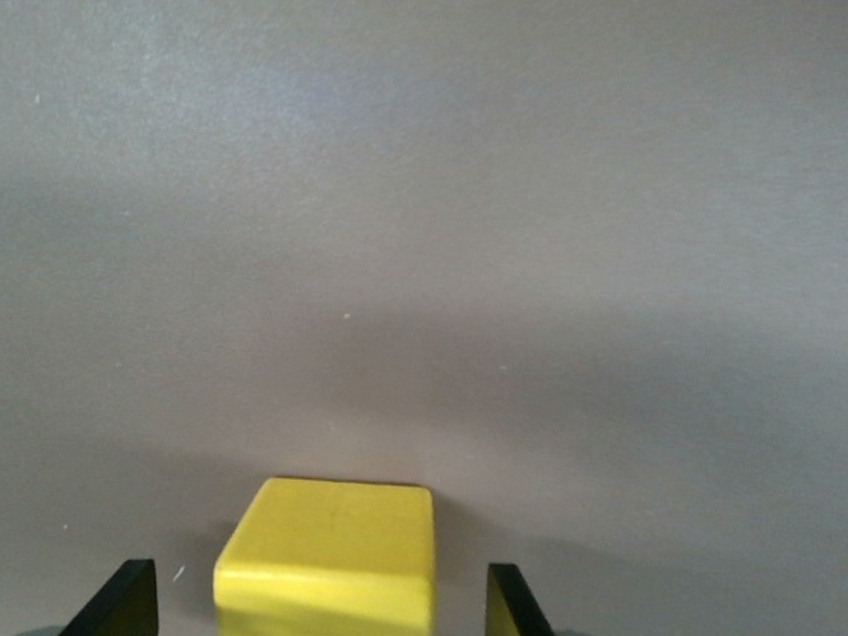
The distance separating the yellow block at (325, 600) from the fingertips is 3.6 cm.
